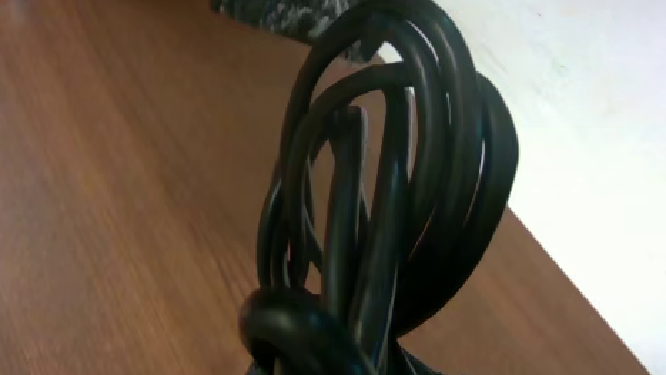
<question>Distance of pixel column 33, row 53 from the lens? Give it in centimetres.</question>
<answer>56.9 cm.</answer>
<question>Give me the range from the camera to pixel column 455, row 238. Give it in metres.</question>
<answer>0.097 m.</answer>
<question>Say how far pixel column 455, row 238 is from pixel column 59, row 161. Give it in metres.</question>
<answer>0.512 m.</answer>
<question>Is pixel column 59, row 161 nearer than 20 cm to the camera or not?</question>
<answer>No.</answer>
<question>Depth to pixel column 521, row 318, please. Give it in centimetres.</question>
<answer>56.6 cm.</answer>
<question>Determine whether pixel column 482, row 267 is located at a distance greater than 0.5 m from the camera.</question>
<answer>Yes.</answer>
